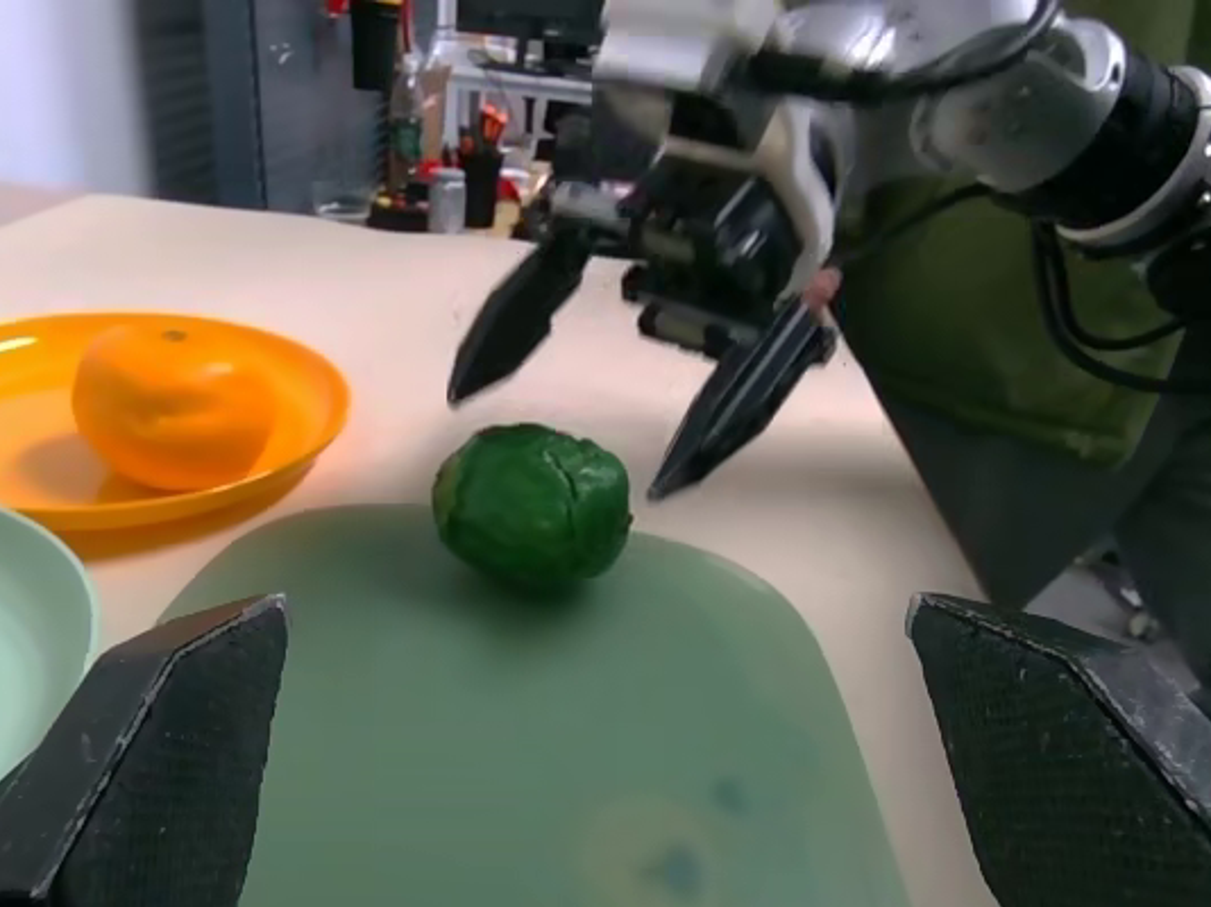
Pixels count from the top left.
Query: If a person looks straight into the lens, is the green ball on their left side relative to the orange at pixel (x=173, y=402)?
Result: Yes.
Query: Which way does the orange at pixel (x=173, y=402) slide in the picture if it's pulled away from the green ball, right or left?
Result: Left.
